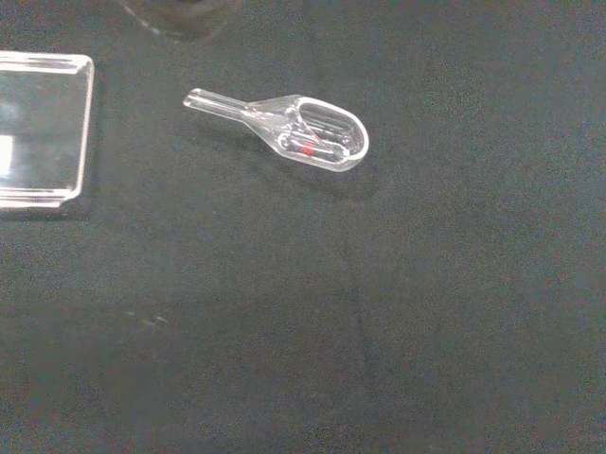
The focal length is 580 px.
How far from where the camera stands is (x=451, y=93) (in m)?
0.393

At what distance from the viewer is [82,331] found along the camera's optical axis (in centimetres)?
26.9

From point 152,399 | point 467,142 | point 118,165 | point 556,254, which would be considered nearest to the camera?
point 152,399

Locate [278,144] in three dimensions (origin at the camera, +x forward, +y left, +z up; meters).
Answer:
(0.338, 0.016, 0.049)

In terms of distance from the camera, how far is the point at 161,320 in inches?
10.95

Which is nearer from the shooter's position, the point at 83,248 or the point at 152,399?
the point at 152,399

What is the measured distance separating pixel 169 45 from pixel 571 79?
11.17 inches

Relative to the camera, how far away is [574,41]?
1.464 ft

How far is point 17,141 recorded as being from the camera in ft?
1.023

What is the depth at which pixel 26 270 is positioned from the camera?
0.279 meters

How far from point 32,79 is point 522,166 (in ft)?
0.982

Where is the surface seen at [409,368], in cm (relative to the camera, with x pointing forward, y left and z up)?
(28.8, -5.2, -7.0)

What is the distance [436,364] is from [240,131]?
17.2 cm

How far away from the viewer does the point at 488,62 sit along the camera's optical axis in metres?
0.415

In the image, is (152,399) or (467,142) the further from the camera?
(467,142)

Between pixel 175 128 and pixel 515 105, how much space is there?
0.229 meters

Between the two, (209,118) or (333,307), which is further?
(209,118)

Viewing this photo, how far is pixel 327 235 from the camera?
1.047 ft

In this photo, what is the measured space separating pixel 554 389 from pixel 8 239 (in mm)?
283

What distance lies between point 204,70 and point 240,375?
19.4 centimetres

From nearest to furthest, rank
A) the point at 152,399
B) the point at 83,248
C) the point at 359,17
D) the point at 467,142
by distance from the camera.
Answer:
the point at 152,399, the point at 83,248, the point at 467,142, the point at 359,17

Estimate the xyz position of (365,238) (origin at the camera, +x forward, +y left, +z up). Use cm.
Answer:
(32.2, -3.3, -0.6)

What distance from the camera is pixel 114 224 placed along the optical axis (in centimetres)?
29.9
